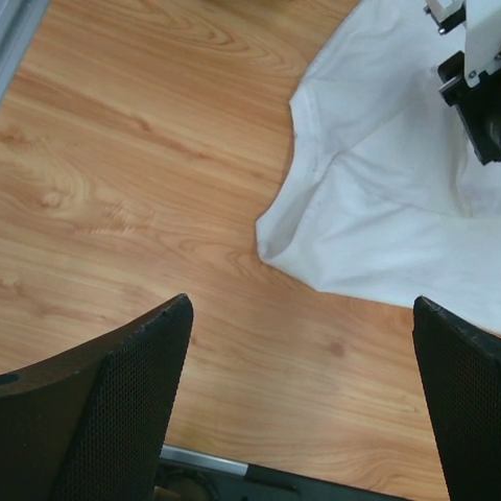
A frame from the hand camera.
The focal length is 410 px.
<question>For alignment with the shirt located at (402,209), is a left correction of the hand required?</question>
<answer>Nope.</answer>
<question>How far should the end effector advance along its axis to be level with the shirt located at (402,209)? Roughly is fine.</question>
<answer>~22cm.</answer>
